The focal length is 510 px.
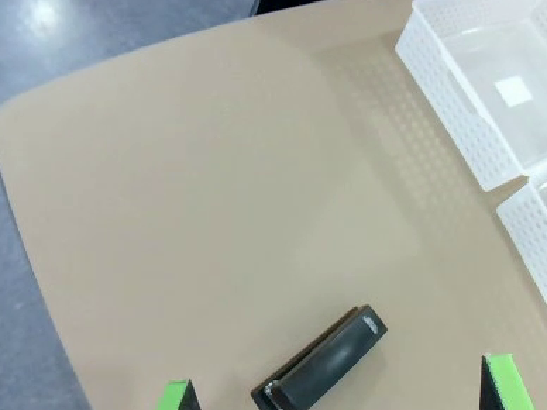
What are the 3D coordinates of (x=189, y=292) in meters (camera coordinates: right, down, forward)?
(-0.070, 0.072, 0.417)

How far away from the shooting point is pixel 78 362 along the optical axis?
377 millimetres

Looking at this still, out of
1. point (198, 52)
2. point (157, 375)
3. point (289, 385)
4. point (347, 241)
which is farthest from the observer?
point (198, 52)

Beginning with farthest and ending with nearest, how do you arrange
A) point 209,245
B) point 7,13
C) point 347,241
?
point 7,13 → point 347,241 → point 209,245

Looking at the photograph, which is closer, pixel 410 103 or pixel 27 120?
pixel 27 120

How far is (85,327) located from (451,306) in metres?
0.333

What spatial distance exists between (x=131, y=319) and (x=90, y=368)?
0.053 m

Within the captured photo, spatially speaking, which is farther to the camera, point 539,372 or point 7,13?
point 7,13

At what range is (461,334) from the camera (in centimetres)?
45.5

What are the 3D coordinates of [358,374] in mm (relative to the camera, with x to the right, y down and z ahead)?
(73, 146, 421)

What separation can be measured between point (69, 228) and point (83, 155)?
0.069 m

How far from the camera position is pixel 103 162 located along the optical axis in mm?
440

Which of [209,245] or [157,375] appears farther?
[209,245]

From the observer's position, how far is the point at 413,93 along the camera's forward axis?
0.543 m

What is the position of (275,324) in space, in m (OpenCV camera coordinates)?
(0.001, 0.100, 0.422)

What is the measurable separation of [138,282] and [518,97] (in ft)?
1.610

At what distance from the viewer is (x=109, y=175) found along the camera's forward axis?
0.437 metres

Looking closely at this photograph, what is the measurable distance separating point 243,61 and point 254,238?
7.38 inches

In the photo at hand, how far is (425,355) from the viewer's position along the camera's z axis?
0.439m

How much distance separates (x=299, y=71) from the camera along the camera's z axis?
0.519 meters

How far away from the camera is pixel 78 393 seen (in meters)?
1.141

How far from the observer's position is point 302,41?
534mm

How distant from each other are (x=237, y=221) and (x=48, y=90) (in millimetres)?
223
